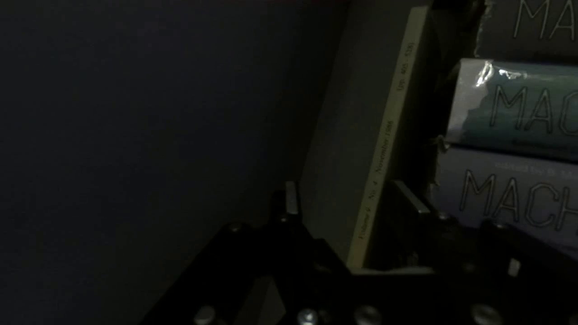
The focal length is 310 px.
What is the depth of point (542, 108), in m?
0.13
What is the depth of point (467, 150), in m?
0.14
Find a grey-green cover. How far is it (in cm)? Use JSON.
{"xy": [515, 106], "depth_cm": 13.6}
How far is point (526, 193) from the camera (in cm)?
13.6
